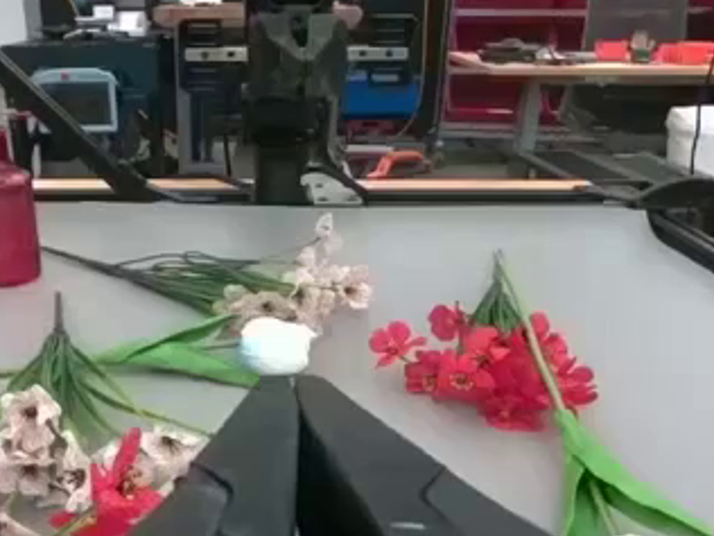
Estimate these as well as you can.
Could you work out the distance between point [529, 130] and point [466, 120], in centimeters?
112.0 centimeters
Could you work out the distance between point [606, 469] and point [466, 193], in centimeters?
50.4 centimeters
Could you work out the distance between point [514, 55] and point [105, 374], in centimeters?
309.7 centimeters
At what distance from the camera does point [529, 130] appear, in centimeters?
342.7 centimeters
